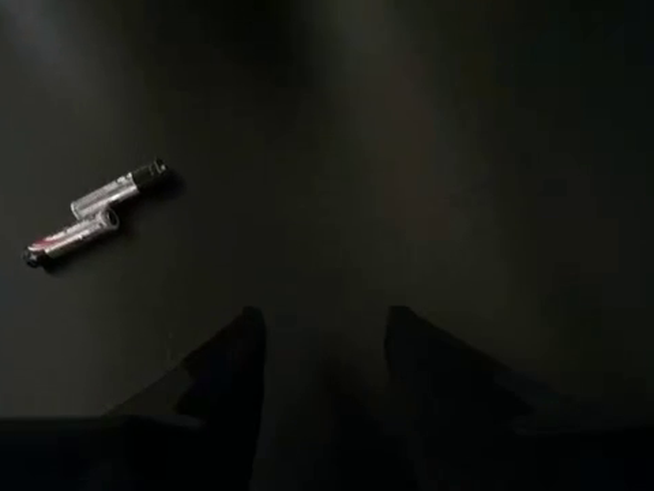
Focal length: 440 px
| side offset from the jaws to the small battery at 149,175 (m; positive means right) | -0.062 |
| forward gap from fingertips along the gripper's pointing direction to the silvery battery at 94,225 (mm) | 73 |
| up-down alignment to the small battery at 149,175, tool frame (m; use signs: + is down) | -0.023 |
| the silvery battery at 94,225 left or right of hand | left |
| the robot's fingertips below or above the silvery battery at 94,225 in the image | below |
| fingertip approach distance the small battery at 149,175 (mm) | 78 |
